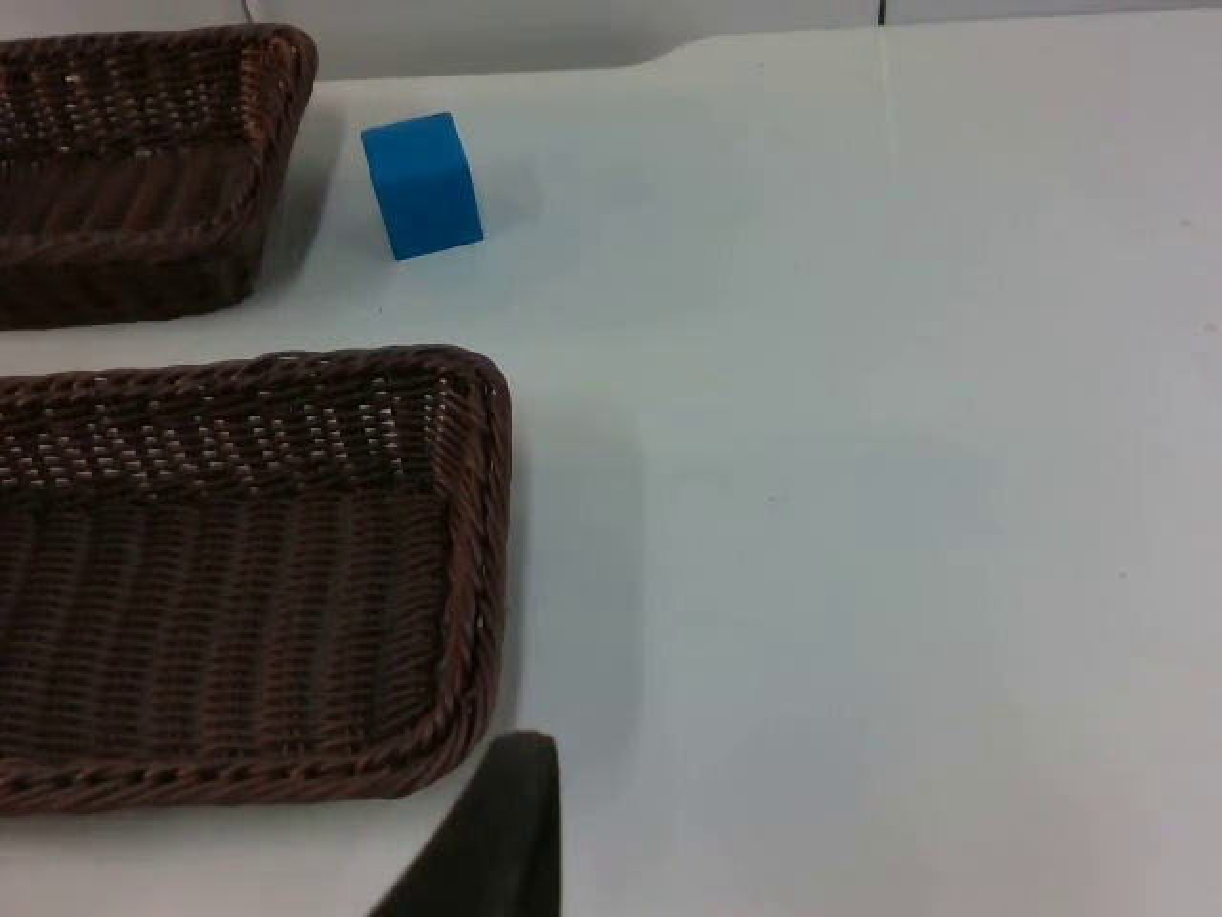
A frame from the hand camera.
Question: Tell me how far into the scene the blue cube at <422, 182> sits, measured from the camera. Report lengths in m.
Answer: The z-distance from the camera to the blue cube at <422, 182> is 0.587 m.

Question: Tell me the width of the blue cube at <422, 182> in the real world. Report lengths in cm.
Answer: The width of the blue cube at <422, 182> is 4.9 cm.

